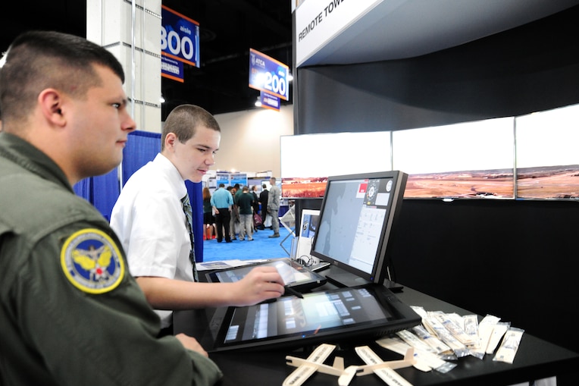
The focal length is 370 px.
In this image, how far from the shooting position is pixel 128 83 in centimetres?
396

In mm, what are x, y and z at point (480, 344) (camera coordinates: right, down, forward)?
(408, 323, 772)

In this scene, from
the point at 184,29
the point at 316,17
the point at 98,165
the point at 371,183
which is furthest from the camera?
the point at 184,29

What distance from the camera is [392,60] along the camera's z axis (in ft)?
10.9

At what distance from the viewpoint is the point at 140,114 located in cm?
409

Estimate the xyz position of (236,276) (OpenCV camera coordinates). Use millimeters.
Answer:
(-185, 289, 1268)

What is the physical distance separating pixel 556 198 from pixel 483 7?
1267 millimetres

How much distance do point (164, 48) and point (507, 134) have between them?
13.9 ft

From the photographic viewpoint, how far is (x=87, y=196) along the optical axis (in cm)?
351

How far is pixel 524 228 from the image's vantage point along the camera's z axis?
242 cm

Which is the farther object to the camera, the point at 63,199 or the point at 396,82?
the point at 396,82

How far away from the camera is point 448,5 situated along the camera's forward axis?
2.29 m

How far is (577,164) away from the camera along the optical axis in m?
2.00

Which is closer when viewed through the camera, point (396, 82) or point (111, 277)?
point (111, 277)

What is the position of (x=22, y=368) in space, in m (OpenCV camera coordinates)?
(-0.33, 0.22, 0.45)

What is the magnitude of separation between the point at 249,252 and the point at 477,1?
5.91 meters

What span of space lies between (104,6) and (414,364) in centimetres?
443

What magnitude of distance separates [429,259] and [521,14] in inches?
74.4

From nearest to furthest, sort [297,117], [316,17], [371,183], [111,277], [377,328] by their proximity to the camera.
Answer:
[111,277] → [377,328] → [371,183] → [316,17] → [297,117]

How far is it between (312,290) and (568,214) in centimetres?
188

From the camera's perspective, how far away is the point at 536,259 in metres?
2.36

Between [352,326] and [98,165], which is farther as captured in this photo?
[352,326]

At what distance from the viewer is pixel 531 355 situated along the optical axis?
28.9 inches
